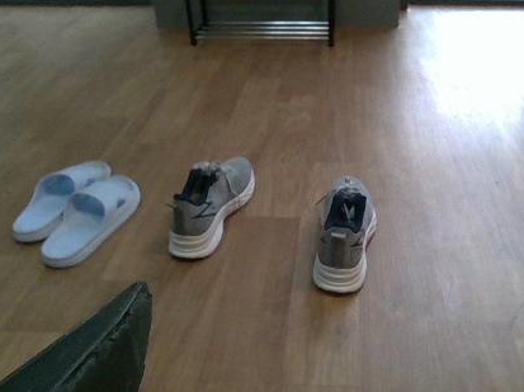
<question>Could you estimate how far the pale slide sandal at [36, 222] is from the camera? (Unit: mm)</question>
<answer>About 887 millimeters.</answer>
<question>Is the grey shoe at [220, 188] small enough across to fit a 40 millimeters opening?</question>
<answer>No</answer>
<question>Measure how far the grey shoe at [220, 188] and the pale slide sandal at [36, 222] are from each other. (Unit: mm)</question>
<answer>333 millimeters or so.</answer>
